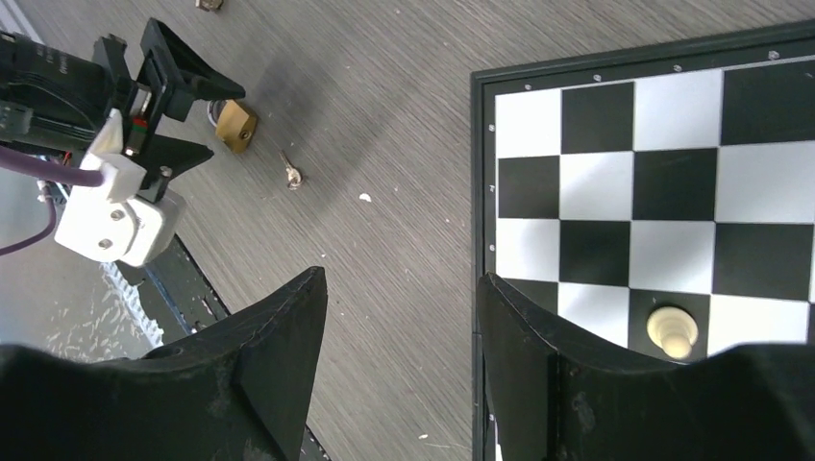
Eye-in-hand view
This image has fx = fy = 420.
In this wrist-camera shot, is the black-and-white checkered board at (654, 196) to the right or the left of the key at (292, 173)? -> right
Relative to the black-and-white checkered board at (654, 196), tell me if the brass padlock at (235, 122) is right or left in the image. -> left
Thinking about the brass padlock, would the black-and-white checkered board at (654, 196) need to go farther away from the camera or closer to the camera to end up in the same spot? -> farther
To end up at the key, does the black-and-white checkered board at (654, 196) have to move farther from the camera or closer to it? -> farther
